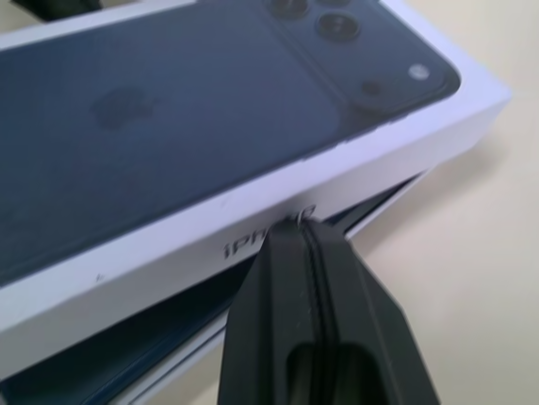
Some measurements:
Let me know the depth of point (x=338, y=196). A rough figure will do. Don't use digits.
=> ten centimetres
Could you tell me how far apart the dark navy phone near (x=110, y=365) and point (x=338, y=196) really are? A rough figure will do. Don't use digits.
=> eight centimetres
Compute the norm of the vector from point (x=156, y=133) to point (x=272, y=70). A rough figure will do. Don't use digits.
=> four centimetres
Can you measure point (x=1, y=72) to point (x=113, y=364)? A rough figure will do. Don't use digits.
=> nine centimetres
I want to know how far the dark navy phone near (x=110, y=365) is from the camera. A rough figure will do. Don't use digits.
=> ten centimetres
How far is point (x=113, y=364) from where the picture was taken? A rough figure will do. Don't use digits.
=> ten centimetres
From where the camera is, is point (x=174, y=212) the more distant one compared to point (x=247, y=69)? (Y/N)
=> N
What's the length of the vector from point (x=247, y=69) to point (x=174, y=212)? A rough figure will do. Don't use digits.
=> five centimetres
